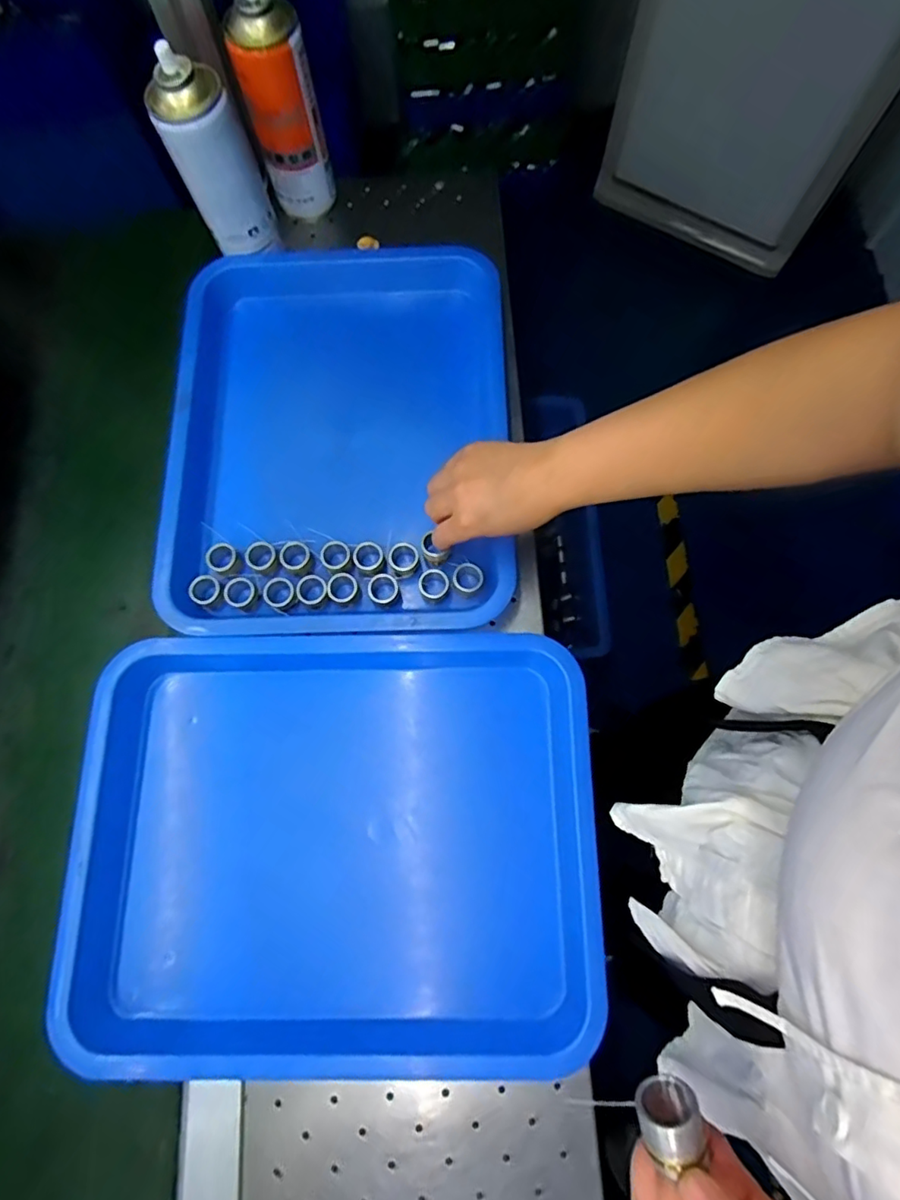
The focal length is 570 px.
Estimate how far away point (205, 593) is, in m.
0.475
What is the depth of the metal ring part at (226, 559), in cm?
49.0
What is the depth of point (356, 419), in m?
0.502
